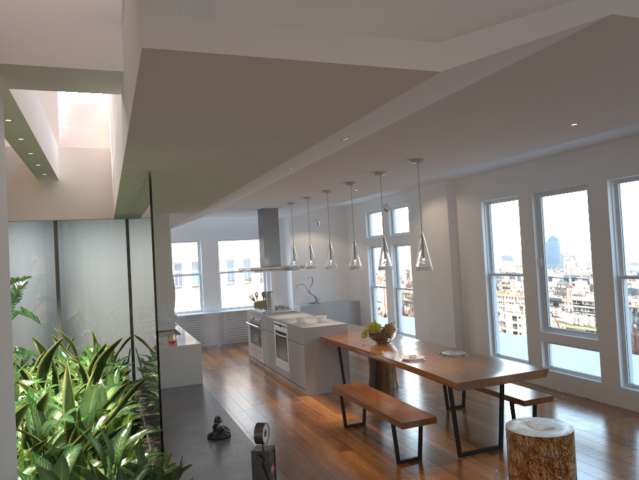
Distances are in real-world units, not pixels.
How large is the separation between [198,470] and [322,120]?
252cm

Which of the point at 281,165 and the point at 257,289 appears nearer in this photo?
the point at 281,165

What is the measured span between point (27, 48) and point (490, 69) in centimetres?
192

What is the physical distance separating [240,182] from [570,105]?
7.18 feet

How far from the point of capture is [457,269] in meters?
8.18

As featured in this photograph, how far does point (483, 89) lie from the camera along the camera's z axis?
9.33 feet

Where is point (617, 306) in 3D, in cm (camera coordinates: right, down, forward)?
(306, 68, 569)

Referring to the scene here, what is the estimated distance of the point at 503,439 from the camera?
15.4ft

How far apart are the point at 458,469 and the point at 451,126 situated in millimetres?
2622

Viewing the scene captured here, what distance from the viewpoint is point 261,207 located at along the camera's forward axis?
8.79 m

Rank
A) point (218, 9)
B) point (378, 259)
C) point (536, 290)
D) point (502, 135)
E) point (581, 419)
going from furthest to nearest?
point (378, 259) → point (536, 290) → point (581, 419) → point (502, 135) → point (218, 9)

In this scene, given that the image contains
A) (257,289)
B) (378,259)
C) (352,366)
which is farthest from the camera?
(257,289)

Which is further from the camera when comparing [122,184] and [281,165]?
[122,184]

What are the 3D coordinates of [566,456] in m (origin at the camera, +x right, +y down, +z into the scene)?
(1.69, 1.48, 3.79)

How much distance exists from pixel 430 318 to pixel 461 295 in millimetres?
772

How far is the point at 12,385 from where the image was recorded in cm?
236

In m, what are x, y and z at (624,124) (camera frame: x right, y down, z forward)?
(2.15, -0.81, 3.89)

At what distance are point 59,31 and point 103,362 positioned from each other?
10.7 ft

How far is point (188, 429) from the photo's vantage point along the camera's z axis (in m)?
4.48

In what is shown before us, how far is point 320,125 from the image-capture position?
233cm

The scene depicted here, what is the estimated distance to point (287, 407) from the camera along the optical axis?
6.32 meters

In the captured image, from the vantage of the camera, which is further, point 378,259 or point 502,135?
point 378,259

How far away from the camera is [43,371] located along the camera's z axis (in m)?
4.94
